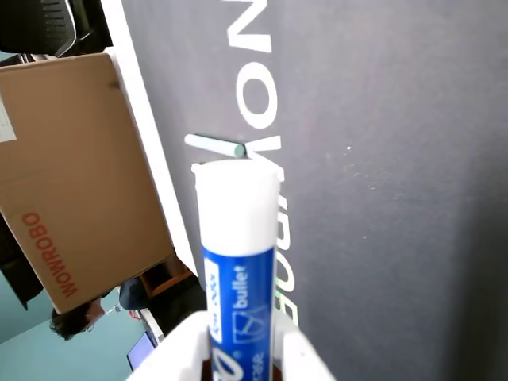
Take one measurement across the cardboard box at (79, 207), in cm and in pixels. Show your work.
True size ~ 39.6 cm
Edges: (33, 62), (107, 291)
Size in the image = sqrt((107 - 33)**2 + (291 - 62)**2) = 241 px
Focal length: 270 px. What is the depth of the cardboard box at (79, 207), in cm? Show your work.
Depth = focal length * true size / size in the image = 270 * 39.6 / 241 = 44.4 cm
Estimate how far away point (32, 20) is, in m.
1.247
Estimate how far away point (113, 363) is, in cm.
203.6
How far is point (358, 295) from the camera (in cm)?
16.1
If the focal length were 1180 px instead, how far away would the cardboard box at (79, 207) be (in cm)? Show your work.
Depth = focal length * true size / size in the image = 1180 * 39.6 / 241 = 193.9 cm
